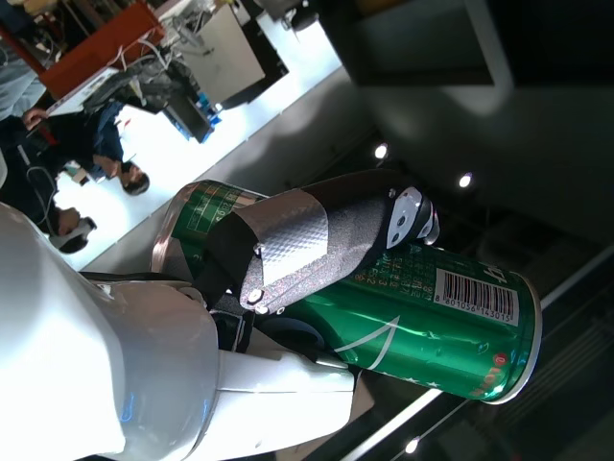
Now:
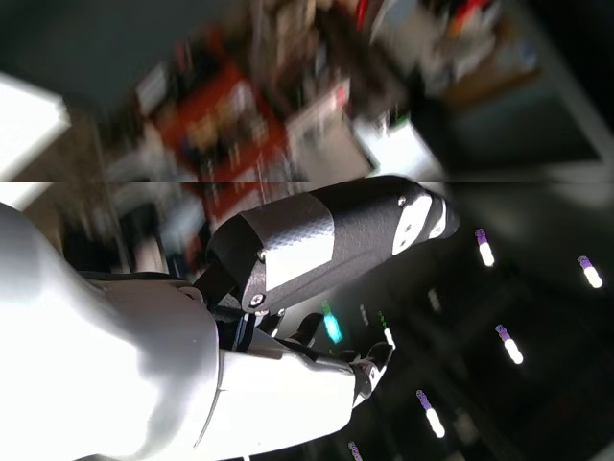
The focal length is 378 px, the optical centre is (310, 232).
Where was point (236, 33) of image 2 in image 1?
out of view
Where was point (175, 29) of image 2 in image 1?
out of view
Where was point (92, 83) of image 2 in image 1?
out of view
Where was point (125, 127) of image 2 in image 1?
out of view
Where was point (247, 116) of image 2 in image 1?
out of view
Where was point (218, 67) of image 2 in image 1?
out of view
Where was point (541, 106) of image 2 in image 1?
[452, 17]
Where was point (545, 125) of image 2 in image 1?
[453, 39]
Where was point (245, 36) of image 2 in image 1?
out of view
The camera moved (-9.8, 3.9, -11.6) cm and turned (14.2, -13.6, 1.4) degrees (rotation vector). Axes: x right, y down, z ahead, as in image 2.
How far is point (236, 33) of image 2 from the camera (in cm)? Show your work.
Same point in image 1: out of view, so can't triangulate
Depth by eye ≈ 205.8 cm
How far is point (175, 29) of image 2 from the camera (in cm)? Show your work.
Same point in image 1: out of view, so can't triangulate
Depth by eye ≈ 42.1 cm
